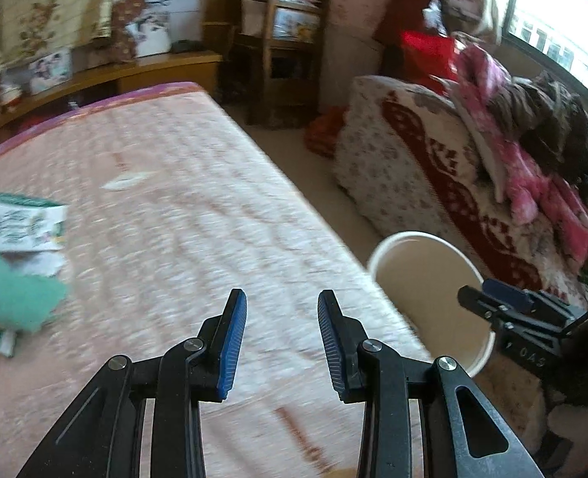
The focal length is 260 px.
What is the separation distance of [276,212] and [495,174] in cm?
57.9

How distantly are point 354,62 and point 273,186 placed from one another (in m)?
1.40

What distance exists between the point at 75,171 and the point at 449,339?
2.315ft

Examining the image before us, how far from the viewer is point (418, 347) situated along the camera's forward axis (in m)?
0.19

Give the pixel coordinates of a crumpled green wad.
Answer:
[5,294]

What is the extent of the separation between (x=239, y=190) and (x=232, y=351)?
0.22 meters

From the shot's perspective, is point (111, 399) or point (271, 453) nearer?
point (111, 399)

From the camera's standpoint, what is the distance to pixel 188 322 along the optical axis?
173 millimetres

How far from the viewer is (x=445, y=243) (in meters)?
0.41

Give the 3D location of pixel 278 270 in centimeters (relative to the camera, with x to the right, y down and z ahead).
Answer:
(-1.3, 2.7, 22.0)

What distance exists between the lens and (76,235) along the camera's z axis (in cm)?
19.6

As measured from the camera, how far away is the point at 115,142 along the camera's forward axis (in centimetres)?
31.3

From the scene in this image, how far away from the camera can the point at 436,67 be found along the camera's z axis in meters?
0.64

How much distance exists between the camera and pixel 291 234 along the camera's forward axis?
24.8cm

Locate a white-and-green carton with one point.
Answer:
[13,225]

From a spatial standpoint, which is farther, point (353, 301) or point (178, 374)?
point (353, 301)

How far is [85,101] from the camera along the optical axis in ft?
2.77

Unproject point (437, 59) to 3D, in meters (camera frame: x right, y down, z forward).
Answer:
(0.510, -0.616, 0.625)

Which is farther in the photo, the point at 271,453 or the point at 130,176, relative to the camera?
the point at 130,176
